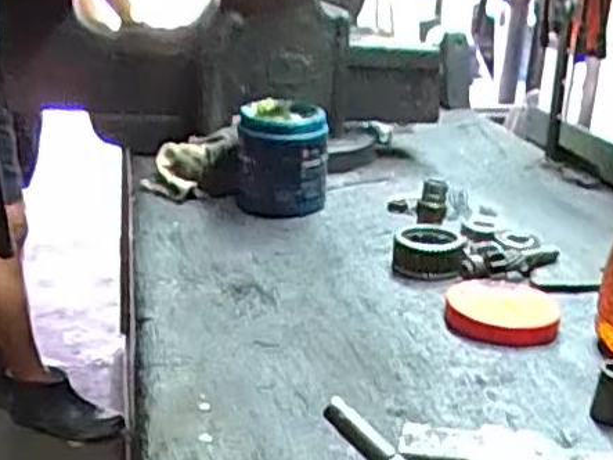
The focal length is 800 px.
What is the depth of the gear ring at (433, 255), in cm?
69.8
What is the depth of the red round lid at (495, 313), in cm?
63.5
